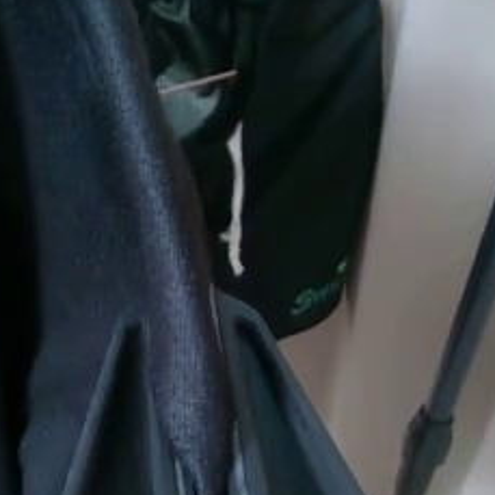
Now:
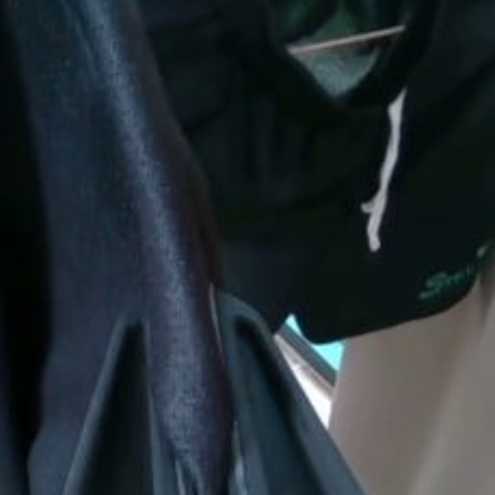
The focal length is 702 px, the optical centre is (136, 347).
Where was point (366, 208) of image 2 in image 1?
[224, 237]
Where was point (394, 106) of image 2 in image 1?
[233, 145]
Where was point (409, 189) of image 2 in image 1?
[260, 218]
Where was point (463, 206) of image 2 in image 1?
[315, 228]
